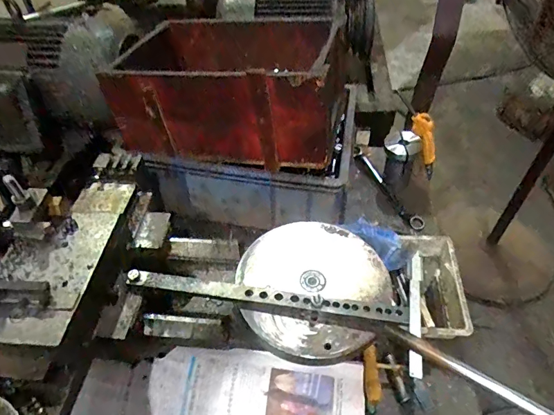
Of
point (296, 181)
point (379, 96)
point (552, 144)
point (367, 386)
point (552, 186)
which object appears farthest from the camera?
point (552, 186)

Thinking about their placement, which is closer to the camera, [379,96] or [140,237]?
[140,237]

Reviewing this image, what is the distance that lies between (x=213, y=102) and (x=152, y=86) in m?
0.097

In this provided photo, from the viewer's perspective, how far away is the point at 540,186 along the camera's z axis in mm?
1710

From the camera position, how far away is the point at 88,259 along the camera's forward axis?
18.27 inches

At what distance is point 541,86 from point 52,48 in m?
2.365

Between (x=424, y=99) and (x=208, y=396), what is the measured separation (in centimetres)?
69.5

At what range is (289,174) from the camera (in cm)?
65.5

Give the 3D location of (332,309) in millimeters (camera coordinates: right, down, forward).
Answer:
(64, 118, 465)

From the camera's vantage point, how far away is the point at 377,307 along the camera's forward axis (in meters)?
0.463

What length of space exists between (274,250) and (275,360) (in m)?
0.148

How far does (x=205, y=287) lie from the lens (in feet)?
1.603

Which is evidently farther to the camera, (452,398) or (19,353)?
(452,398)

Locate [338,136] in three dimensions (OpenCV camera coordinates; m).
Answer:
(0.114, -0.130, 0.745)

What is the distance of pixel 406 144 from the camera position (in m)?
0.761

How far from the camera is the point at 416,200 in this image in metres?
0.781

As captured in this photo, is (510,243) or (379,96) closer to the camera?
(379,96)

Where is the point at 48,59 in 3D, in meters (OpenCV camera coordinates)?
(-0.373, -0.242, 0.656)

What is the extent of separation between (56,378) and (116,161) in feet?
1.056

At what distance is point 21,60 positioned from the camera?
67.6 centimetres

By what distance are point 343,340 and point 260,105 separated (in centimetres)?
37.7

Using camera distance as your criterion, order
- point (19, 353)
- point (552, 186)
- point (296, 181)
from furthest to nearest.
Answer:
1. point (552, 186)
2. point (296, 181)
3. point (19, 353)

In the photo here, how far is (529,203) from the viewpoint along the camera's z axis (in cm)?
168.8
